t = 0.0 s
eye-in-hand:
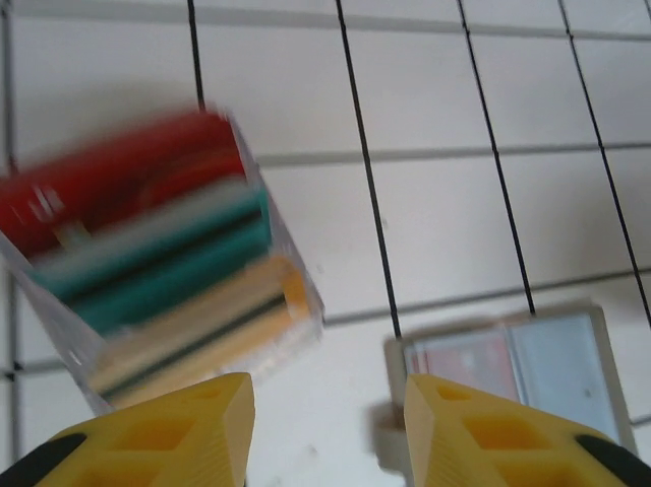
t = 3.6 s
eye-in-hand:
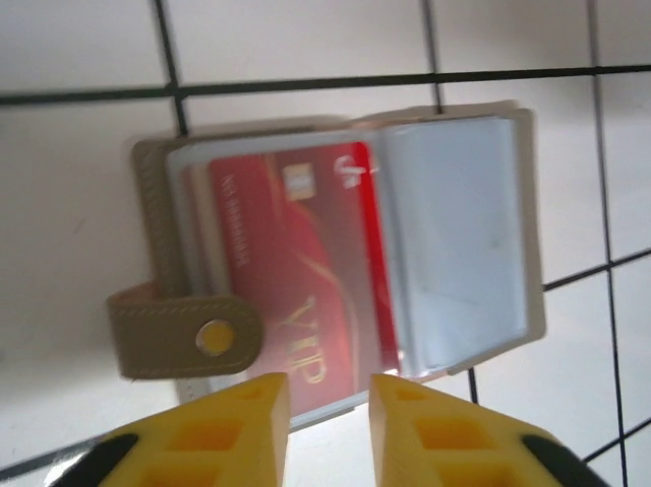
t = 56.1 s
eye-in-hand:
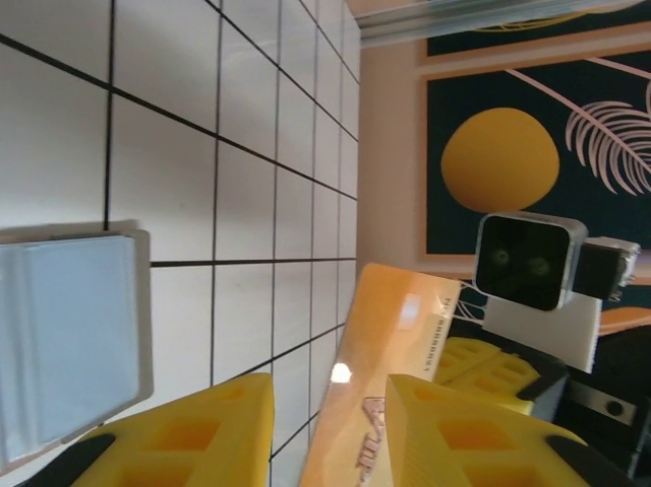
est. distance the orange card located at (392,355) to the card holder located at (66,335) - 16.6 cm.
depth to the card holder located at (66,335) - 19.3 cm.
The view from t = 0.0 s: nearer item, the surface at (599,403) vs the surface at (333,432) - The surface at (333,432).
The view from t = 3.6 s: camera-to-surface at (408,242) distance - 15.0 cm.
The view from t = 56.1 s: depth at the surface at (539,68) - 64.7 cm.
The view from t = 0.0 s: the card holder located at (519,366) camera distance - 24.9 cm.
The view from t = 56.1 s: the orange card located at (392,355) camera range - 11.1 cm.
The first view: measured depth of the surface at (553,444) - 6.2 cm.
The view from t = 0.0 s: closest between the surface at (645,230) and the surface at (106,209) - The surface at (106,209).
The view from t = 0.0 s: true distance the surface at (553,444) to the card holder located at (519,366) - 21.1 cm.
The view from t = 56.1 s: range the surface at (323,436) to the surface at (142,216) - 19.0 cm.
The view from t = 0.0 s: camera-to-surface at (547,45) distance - 32.0 cm.
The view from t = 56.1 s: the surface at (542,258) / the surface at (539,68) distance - 60.6 cm.
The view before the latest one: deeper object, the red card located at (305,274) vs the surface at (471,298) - The surface at (471,298).
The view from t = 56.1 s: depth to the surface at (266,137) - 38.9 cm.
